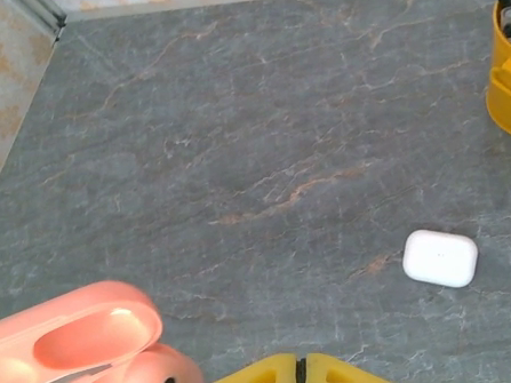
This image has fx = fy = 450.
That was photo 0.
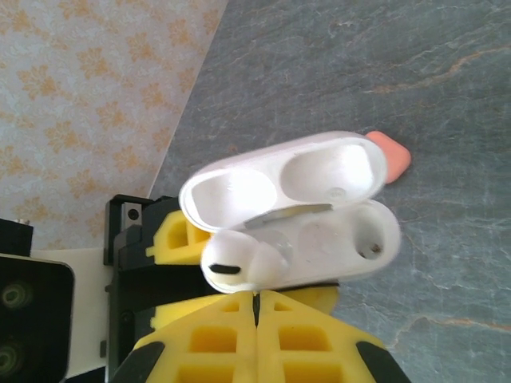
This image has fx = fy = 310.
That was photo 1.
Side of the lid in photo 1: right.
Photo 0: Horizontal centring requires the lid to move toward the right.
